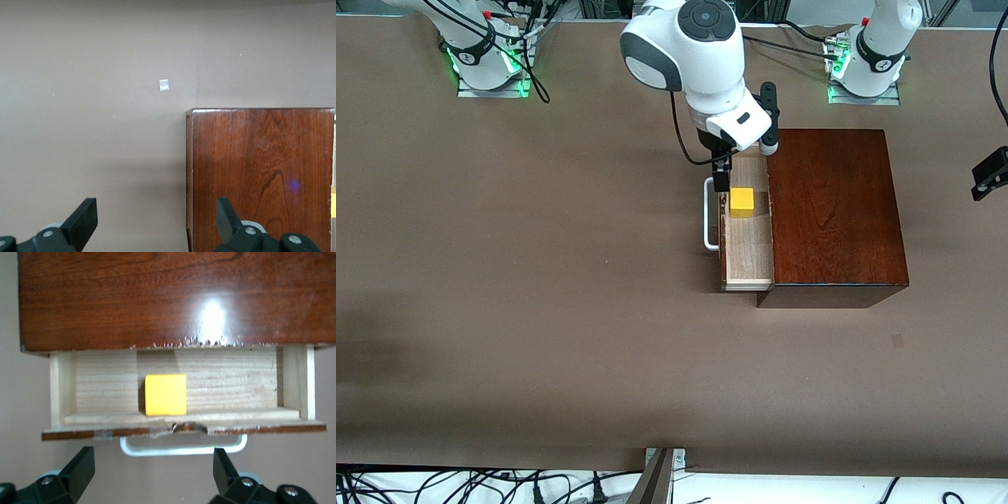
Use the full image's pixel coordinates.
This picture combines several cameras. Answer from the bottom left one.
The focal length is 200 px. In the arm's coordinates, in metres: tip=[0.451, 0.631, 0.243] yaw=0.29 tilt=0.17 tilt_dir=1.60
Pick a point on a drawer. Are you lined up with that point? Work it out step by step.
Drawer: pixel (105, 388)
Where the gripper would land: (156, 434)
Gap right in the image ≈ -0.072 m
Gap up in the image ≈ 0.053 m
Image right, in the arm's axes = (cos(yaw), sin(yaw)) = (cos(0.29), sin(0.29)) = (0.958, 0.286)
Image up, in the arm's axes = (-sin(yaw), cos(yaw)) = (-0.286, 0.958)
Move = gap right × image right + gap up × image up = -0.072 × (0.958, 0.286) + 0.053 × (-0.286, 0.958) = (-0.084, 0.030) m
Target = tip + move = (0.451, 0.631) + (-0.084, 0.030) = (0.367, 0.661) m
Length of the move = √((-0.084)² + 0.030²) = 0.089 m
Lined up (within 0.02 m)? 0.089 ≥ 0.02, so no
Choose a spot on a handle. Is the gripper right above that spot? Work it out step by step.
Handle: pixel (183, 451)
Where the gripper would land: (156, 434)
Gap right in the image ≈ 0.038 m
Gap up in the image ≈ -0.037 m
Image right, in the arm's axes = (cos(yaw), sin(yaw)) = (cos(0.29), sin(0.29)) = (0.958, 0.286)
Image up, in the arm's axes = (-sin(yaw), cos(yaw)) = (-0.286, 0.958)
Move = gap right × image right + gap up × image up = 0.038 × (0.958, 0.286) + (-0.037) × (-0.286, 0.958) = (0.047, -0.025) m
Target = tip + move = (0.451, 0.631) + (0.047, -0.025) = (0.498, 0.606) m
Length of the move = √(0.047² + (-0.025)²) = 0.053 m
Lined up (within 0.02 m)? 0.053 ≥ 0.02, so no
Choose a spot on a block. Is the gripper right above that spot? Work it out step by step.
Block: pixel (165, 394)
Where the gripper would land: (156, 434)
Gap right in the image ≈ 0.011 m
Gap up in the image ≈ 0.045 m
Image right, in the arm's axes = (cos(yaw), sin(yaw)) = (cos(0.29), sin(0.29)) = (0.958, 0.286)
Image up, in the arm's axes = (-sin(yaw), cos(yaw)) = (-0.286, 0.958)
Move = gap right × image right + gap up × image up = 0.011 × (0.958, 0.286) + 0.045 × (-0.286, 0.958) = (-0.002, 0.046) m
Target = tip + move = (0.451, 0.631) + (-0.002, 0.046) = (0.449, 0.677) m
Length of the move = √((-0.002)² + 0.046²) = 0.046 m
Lined up (within 0.02 m)? 0.046 ≥ 0.02, so no
